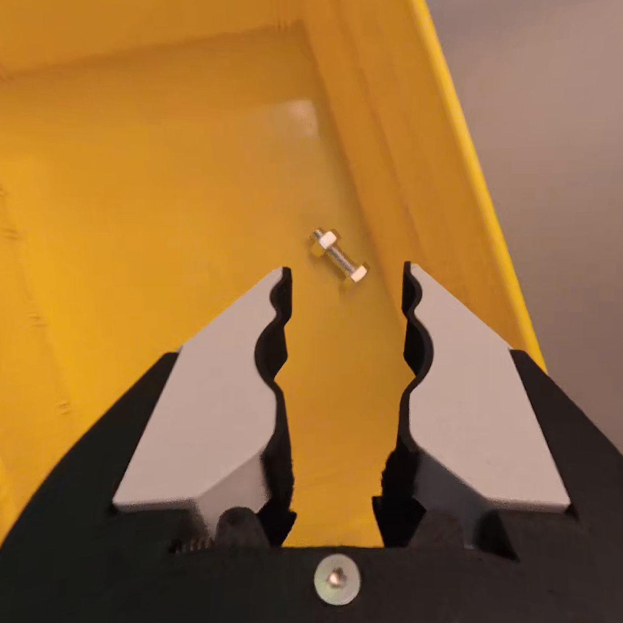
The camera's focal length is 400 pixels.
(1) Checking: how far is the spot at pixel x=115, y=32 from my camera right now (m)? Answer in a sentence.
Solution: It's 0.218 m away.
(2) Which is farther out, the large yellow bin at x=134, y=164 or the spot at pixel x=449, y=431? Answer in a sentence.
Solution: I think the large yellow bin at x=134, y=164.
(3) Find the difference in distance from the camera, the spot at pixel x=135, y=10 versus the spot at pixel x=514, y=376. (in m) Answer in a sentence.
Solution: The spot at pixel x=135, y=10 sits 0.126 m further back.
(4) quick check: the spot at pixel x=611, y=141 or the spot at pixel x=413, y=59 closer to cam? Tell me briefly.
Solution: The spot at pixel x=413, y=59.
(5) Estimate the camera's range to the spot at pixel x=607, y=203. (in m) Tell me briefly.
Solution: Around 0.247 m.
(6) How far off is the large yellow bin at x=134, y=164 from the spot at pixel x=611, y=141 (m)? Answer in a sentence.
Solution: The distance is about 0.306 m.
(7) distance from the spot at pixel x=449, y=431 to the spot at pixel x=413, y=59 (m)? Answer in a sentence.
Solution: They're about 0.141 m apart.
